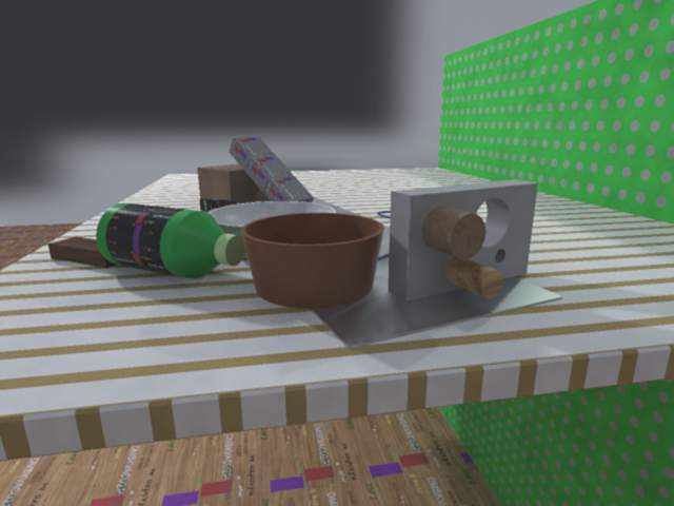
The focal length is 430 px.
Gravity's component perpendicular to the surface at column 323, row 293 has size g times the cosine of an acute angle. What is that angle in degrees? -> 80
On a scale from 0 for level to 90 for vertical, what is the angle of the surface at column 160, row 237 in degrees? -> 67
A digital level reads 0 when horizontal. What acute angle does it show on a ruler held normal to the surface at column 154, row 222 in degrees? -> 46
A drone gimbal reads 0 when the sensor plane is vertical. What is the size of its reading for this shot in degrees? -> 17
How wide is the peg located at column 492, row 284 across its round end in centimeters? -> 2.5
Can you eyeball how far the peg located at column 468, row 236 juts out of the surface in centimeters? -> 3.5
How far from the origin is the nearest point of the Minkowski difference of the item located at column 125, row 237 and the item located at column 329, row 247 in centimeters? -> 1.0
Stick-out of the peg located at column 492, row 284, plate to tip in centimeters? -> 4.4
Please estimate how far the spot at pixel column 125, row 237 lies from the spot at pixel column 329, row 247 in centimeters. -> 22.4
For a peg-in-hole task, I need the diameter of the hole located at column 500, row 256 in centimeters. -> 1.4
